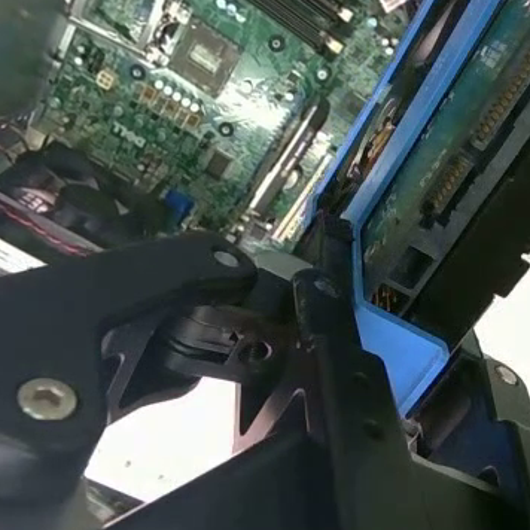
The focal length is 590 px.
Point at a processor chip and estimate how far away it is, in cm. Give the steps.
Pixel: (204, 60)
Endpoints: (181, 42), (231, 74)
Apparent size = √((231 − 181)² + (74 − 42)²) = 59 px
True size ≈ 4.1 cm
Depth = focal length × true size / apparent size = 590 × 4.1 / 59 = 41.0 cm
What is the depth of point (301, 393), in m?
0.09
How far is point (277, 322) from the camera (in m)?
0.11
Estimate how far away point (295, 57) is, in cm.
42.4
